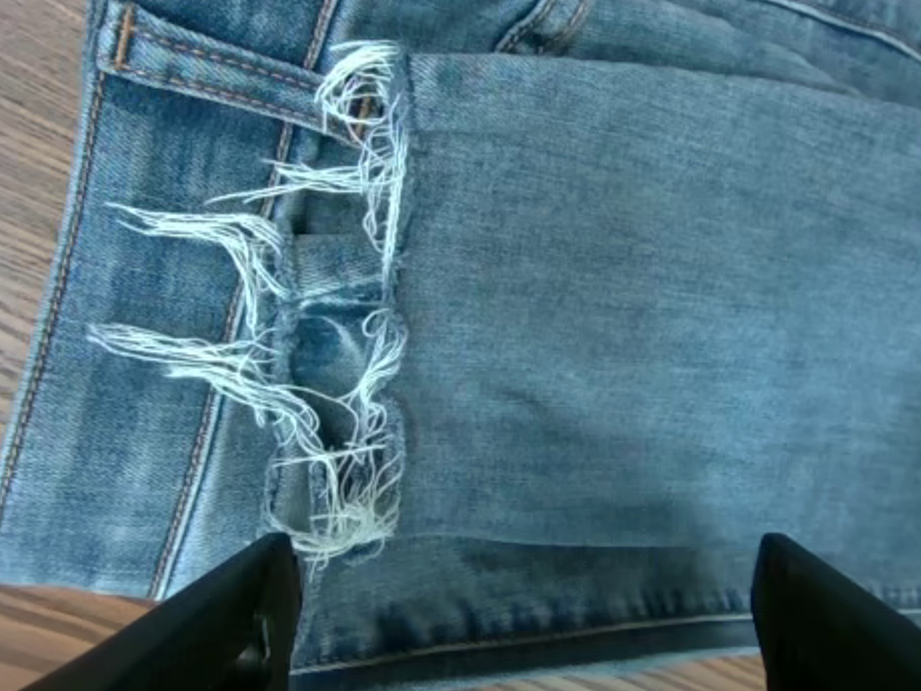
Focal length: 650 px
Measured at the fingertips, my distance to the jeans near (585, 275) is 8.7 centimetres.
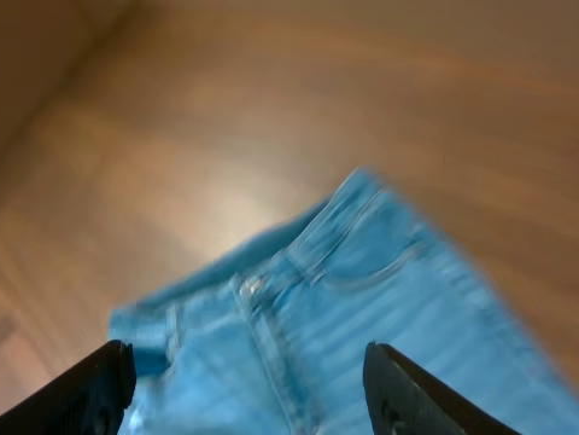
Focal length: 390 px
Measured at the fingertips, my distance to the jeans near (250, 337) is 34.5 centimetres.
